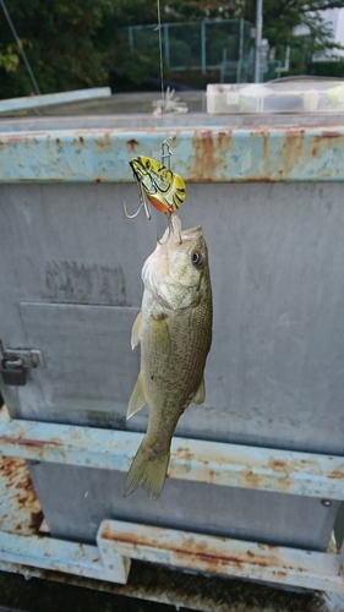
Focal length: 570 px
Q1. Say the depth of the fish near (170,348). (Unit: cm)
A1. 47.8 centimeters

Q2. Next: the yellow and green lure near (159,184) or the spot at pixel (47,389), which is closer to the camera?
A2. the yellow and green lure near (159,184)

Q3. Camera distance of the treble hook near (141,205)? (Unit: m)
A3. 0.430 meters

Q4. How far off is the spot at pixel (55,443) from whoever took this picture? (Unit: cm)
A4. 62.4 centimeters

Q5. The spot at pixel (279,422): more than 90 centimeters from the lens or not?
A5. no

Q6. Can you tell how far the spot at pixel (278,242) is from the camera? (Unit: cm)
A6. 52.4 centimeters

